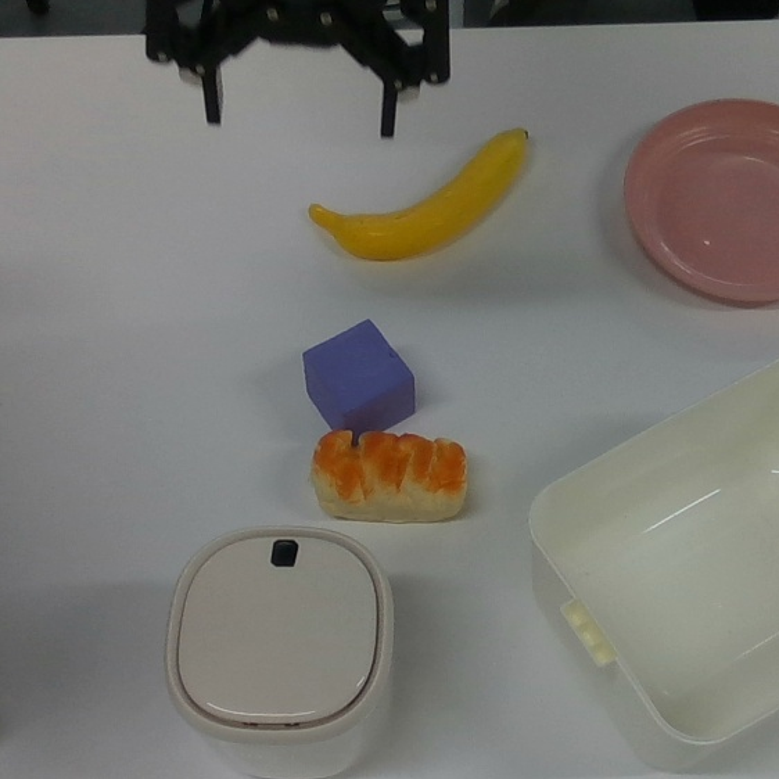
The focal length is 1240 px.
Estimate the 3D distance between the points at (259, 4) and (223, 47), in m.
0.032
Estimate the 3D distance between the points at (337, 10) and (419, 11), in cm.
4.1
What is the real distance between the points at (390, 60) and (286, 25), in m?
0.054
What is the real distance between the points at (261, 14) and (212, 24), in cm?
5.2
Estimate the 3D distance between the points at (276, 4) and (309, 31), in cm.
2.5
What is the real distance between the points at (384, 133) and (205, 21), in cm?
10.8
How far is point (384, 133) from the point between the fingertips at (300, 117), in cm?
4.7
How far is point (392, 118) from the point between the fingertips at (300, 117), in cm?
5.2
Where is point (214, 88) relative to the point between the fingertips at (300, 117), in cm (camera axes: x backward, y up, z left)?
3.5, 0.5, 3.9
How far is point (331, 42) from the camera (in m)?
0.611
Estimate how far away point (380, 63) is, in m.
0.616
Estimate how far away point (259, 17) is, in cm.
58.5
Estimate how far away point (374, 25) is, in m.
0.621
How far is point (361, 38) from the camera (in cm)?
60.1
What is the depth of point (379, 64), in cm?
61.6
